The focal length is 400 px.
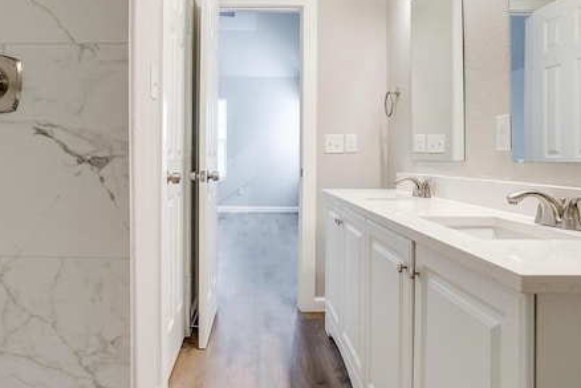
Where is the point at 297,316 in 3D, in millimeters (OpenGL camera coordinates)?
(30, -736, -2488)

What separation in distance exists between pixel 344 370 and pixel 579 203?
120cm

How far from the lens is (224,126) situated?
696 cm

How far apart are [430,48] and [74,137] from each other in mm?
1729

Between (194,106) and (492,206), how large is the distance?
161cm

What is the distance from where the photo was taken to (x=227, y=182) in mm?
7131

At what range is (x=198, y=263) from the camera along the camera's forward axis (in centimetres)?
213

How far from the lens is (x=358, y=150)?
2.53 metres

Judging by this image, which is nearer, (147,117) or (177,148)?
(147,117)

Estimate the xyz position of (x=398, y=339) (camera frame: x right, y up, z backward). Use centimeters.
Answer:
(28, -39, -114)

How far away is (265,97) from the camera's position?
6957 millimetres

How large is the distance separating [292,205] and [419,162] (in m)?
5.21

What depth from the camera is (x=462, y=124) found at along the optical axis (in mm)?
1688

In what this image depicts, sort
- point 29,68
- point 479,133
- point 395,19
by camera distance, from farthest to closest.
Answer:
point 395,19 > point 479,133 > point 29,68

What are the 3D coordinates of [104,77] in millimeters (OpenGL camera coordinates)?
(-377, 234, -746)

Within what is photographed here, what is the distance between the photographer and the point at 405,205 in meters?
1.58

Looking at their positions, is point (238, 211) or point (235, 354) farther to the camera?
point (238, 211)

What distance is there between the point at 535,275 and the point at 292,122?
661 cm

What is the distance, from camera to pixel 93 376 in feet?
2.67

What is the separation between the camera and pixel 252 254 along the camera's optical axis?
163 inches

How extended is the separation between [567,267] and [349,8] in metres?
2.17

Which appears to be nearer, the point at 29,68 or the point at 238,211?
the point at 29,68

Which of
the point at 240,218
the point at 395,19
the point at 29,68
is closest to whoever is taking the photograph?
the point at 29,68
